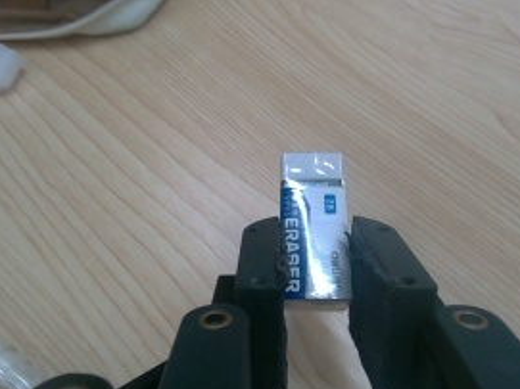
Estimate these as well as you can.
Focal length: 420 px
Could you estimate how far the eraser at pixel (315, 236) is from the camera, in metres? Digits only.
0.092
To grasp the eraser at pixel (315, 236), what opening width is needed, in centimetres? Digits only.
1.5
